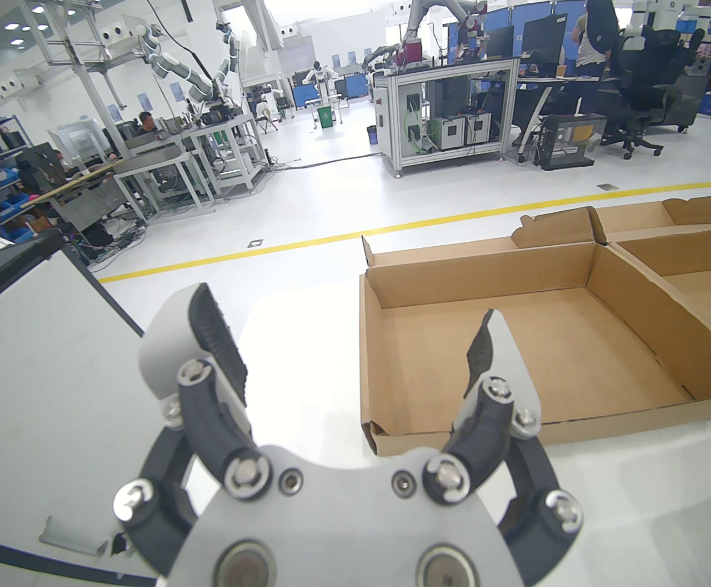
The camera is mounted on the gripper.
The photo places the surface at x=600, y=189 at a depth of 206cm.
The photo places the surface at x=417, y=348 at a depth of 33cm.
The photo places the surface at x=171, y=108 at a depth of 390cm.
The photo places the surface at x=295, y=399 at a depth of 32cm.
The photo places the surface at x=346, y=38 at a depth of 470cm.
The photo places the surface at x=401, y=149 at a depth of 289cm.
